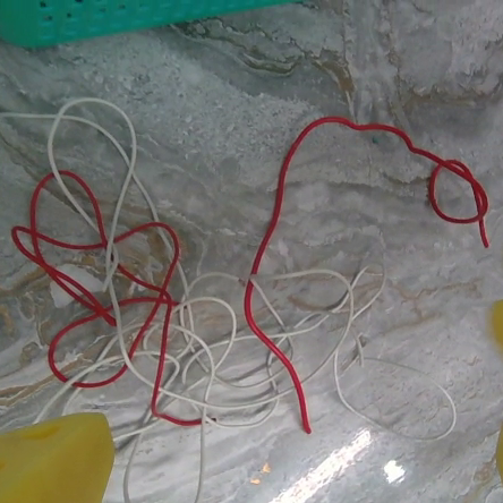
[INFO] camera-to-teal basket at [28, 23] distance: 17.9 cm
[INFO] left/right shift for the teal basket: Left 11.3 cm
[INFO] Gripper-view vertical move to the teal basket: Up
